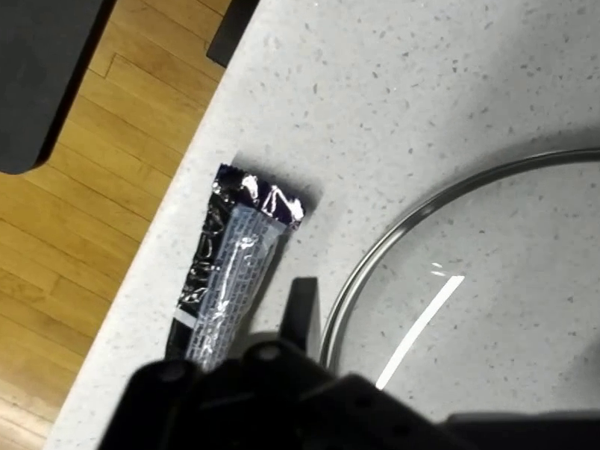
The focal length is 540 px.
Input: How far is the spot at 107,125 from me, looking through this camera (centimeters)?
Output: Roughly 120.9 cm.
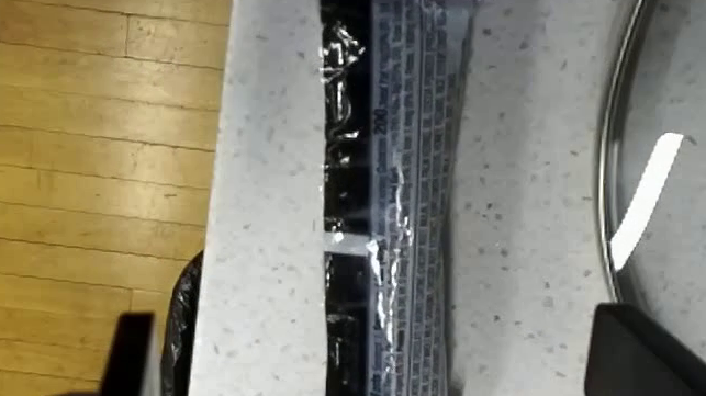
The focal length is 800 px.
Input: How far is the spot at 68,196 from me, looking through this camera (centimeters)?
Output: Roughly 113.2 cm.
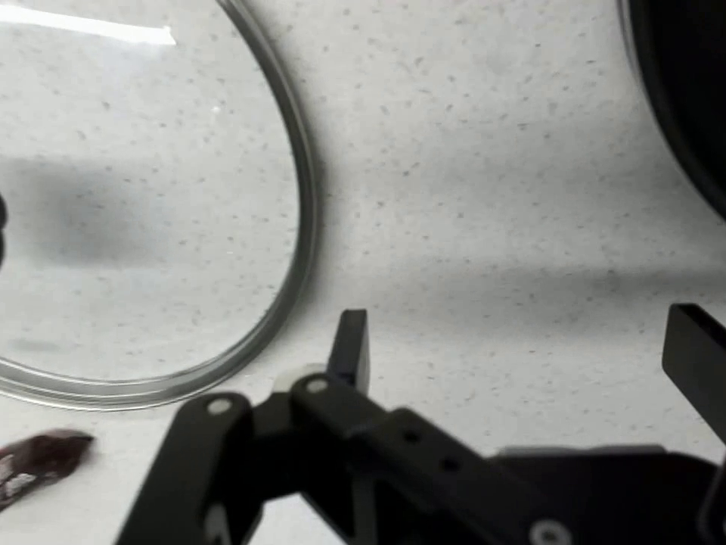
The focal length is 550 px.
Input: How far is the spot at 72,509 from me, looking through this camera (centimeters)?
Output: Roughly 40.9 cm.
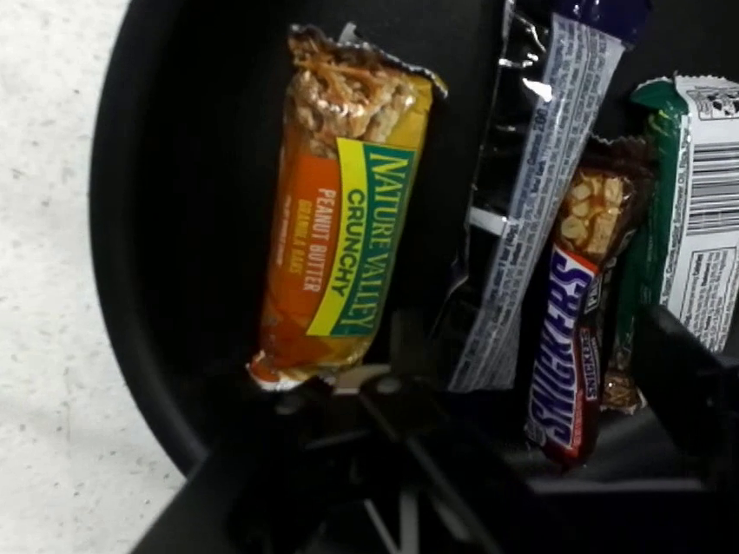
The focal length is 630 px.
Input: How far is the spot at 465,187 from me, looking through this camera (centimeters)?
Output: Roughly 22.7 cm.
